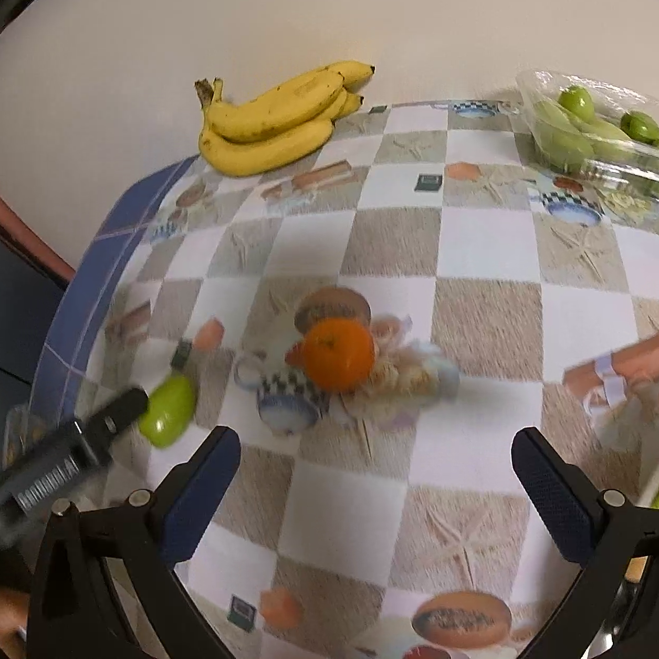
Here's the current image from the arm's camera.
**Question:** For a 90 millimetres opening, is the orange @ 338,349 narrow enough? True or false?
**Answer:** True

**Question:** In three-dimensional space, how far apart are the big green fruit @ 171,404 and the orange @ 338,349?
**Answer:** About 125 millimetres

